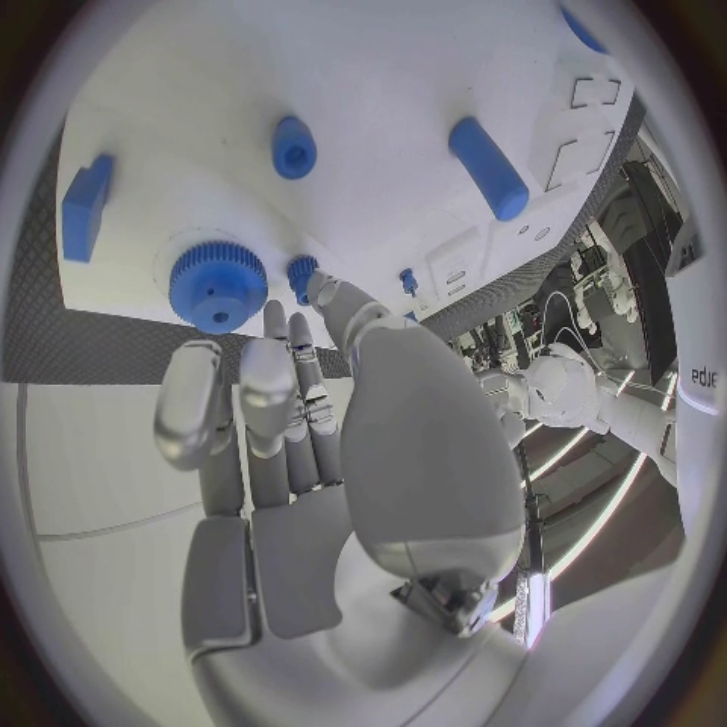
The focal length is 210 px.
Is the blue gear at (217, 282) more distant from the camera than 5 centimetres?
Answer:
Yes.
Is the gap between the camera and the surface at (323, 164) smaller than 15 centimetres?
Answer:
Yes.
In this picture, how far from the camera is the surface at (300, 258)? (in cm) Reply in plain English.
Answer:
Along the camera's viewing axis, the surface at (300, 258) is 12.2 centimetres out.
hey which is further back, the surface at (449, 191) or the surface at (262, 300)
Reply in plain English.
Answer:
Of the surface at (449, 191) and the surface at (262, 300), the camera is farther from the surface at (262, 300).
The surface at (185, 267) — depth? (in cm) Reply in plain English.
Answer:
In camera coordinates, the surface at (185, 267) has a depth of 7.7 centimetres.
